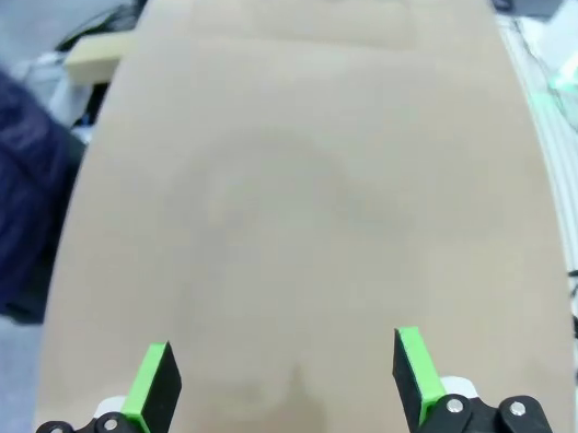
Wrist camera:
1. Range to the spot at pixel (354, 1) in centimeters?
Depth: 56.5 cm.
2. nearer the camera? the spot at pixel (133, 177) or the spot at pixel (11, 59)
The spot at pixel (133, 177) is nearer the lens.
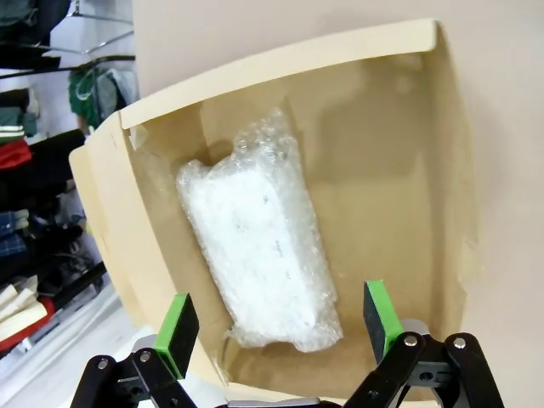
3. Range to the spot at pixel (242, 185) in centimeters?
Depth: 19.4 cm.
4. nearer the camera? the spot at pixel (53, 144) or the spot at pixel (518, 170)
The spot at pixel (518, 170) is nearer the lens.
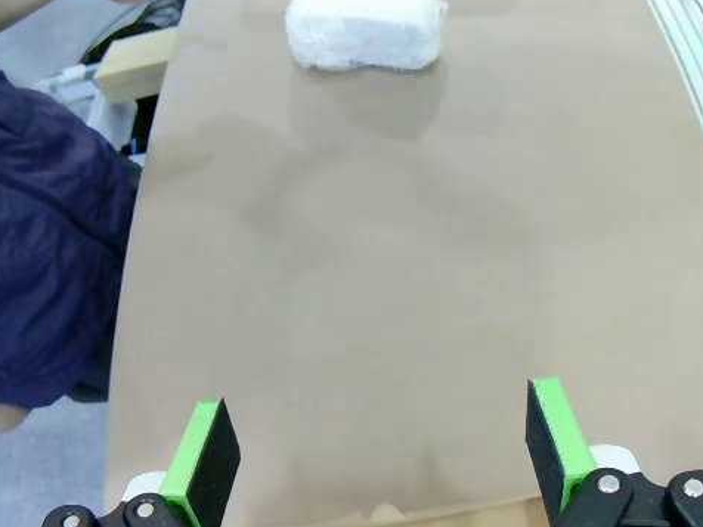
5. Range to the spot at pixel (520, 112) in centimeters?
Depth: 50.3 cm.
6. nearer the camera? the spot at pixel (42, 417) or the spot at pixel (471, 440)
The spot at pixel (471, 440) is nearer the lens.
